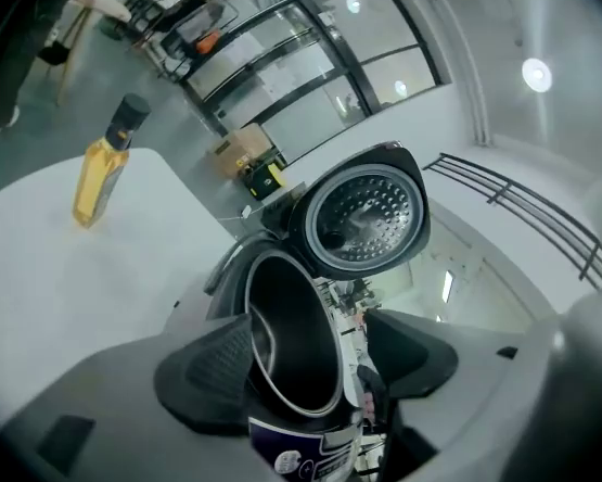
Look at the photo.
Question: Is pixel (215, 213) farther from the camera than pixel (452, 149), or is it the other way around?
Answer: Pixel (452, 149).

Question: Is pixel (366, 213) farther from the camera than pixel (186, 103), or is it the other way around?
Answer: Pixel (186, 103).

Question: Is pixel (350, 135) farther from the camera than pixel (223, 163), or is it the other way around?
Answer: Pixel (350, 135).

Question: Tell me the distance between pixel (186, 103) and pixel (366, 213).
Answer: 331cm.

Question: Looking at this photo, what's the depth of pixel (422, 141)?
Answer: 240cm.

